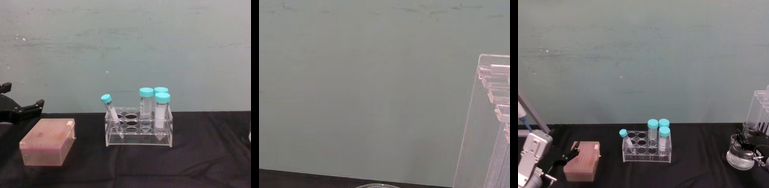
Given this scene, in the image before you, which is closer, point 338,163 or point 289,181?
point 289,181

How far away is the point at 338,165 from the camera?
73.4 cm

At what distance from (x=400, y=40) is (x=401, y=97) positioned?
0.117m

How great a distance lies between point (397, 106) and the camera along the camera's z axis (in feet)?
2.103

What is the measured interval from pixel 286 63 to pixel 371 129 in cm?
22.6

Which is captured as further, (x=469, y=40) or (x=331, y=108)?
(x=331, y=108)

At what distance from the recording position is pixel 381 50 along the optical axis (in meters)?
0.590

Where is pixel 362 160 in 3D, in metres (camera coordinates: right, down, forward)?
(-0.051, 0.158, 0.719)

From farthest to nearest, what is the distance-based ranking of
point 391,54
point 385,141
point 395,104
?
point 385,141, point 395,104, point 391,54

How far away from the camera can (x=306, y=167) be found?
744mm

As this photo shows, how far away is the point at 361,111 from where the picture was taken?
0.655 metres

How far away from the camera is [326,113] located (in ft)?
2.185

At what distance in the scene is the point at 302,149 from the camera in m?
0.719

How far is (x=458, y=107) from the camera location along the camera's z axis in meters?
0.628

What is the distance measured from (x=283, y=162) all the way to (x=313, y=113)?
0.583ft

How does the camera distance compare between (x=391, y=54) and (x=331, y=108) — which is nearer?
(x=391, y=54)

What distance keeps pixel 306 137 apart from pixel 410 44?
32.2 cm

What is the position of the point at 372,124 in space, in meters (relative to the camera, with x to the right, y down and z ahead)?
(-0.027, 0.067, 0.668)

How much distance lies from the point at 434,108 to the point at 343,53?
0.700 feet

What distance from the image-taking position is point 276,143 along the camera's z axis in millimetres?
717

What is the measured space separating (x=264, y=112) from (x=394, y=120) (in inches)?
11.57

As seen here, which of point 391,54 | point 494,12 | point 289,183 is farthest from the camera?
point 391,54

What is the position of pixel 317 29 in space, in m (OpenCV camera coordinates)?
(-0.127, -0.121, 0.583)
